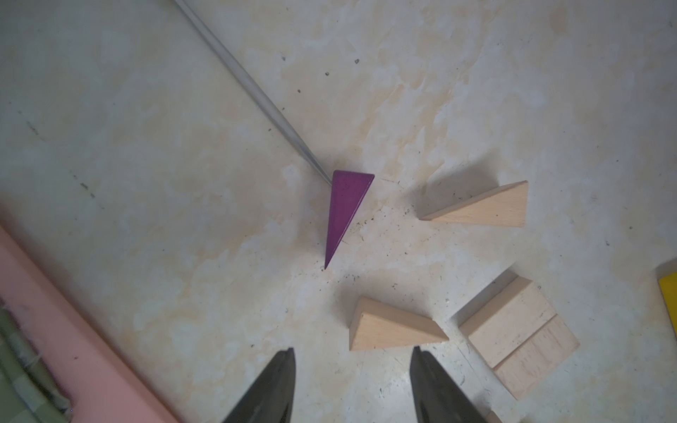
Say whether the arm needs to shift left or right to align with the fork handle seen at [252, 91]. Left.
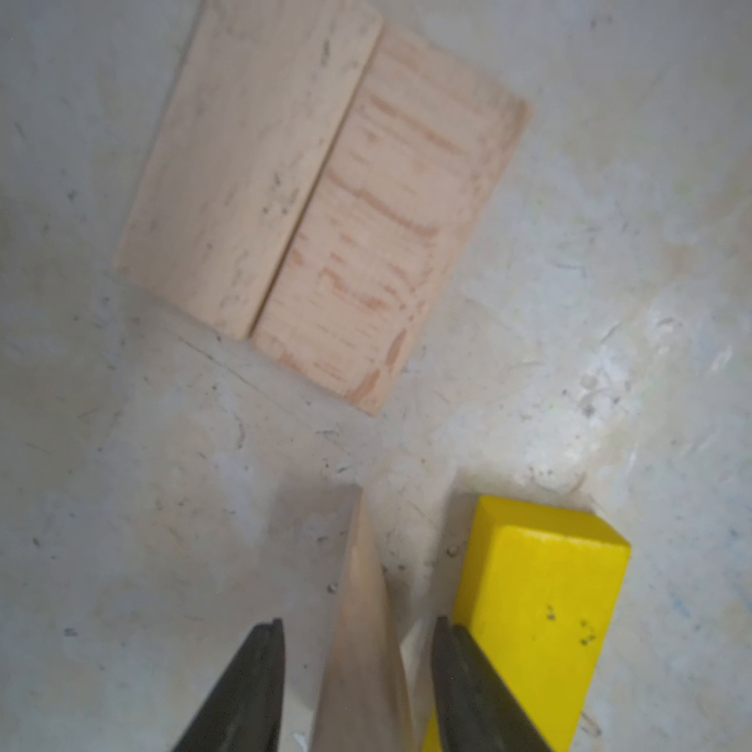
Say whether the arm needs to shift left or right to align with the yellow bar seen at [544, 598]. Right.
